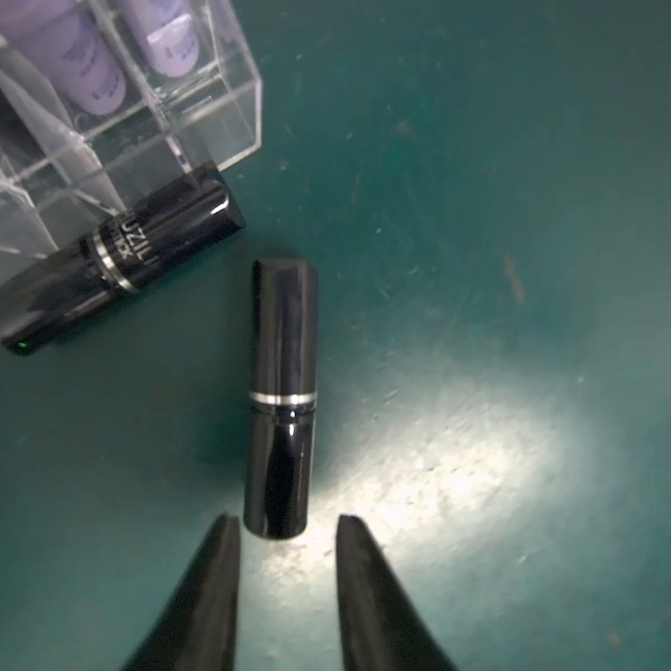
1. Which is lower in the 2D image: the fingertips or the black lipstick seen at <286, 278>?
The fingertips.
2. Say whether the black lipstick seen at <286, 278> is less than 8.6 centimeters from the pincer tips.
Yes.
